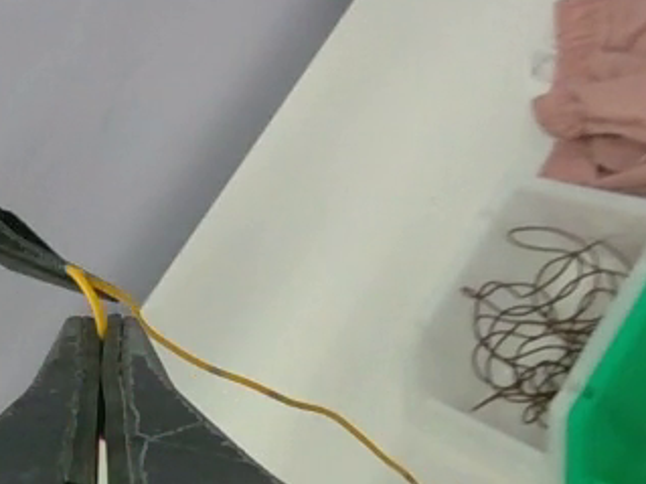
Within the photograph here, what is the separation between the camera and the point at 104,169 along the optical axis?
2.903 ft

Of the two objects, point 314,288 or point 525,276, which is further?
point 314,288

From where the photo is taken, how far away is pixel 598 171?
67.2cm

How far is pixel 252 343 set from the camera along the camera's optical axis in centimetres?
79.7

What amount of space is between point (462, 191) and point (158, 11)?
14.07 inches

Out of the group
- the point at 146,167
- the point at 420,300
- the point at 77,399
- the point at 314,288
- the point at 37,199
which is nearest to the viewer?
the point at 77,399

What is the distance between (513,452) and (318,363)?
0.207 meters

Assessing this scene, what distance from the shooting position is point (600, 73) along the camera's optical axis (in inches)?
26.74

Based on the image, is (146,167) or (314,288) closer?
(314,288)

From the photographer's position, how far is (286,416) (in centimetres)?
73.2

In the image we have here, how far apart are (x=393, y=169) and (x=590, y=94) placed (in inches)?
8.30

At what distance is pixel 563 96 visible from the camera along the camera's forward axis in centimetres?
67.2

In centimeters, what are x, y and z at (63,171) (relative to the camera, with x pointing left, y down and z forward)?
(26.1, -7.2, 85.4)

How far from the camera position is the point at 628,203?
0.583 metres

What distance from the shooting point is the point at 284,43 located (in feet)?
3.274

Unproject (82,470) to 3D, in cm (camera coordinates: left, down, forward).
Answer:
(2.2, 2.1, 7.9)

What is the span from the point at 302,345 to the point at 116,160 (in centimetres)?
29.0

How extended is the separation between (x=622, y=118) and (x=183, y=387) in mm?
426

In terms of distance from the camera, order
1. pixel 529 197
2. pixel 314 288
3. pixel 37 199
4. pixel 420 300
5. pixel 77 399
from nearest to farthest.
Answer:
pixel 77 399
pixel 529 197
pixel 420 300
pixel 314 288
pixel 37 199

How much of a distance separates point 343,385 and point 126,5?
431 mm

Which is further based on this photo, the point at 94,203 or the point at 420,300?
the point at 94,203

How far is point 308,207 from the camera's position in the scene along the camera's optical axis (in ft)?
2.796

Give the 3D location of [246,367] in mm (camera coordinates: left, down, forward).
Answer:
(70, 111, 785)
